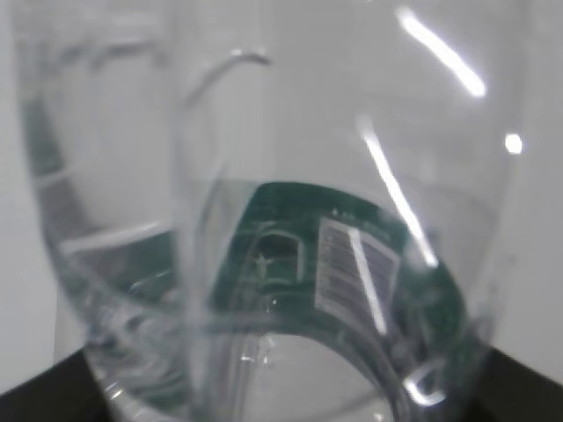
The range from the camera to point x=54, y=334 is 0.41 metres.
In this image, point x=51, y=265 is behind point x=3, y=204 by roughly 0.07 metres.
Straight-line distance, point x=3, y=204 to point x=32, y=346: 0.13 metres.
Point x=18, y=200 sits 0.35 metres from the camera.
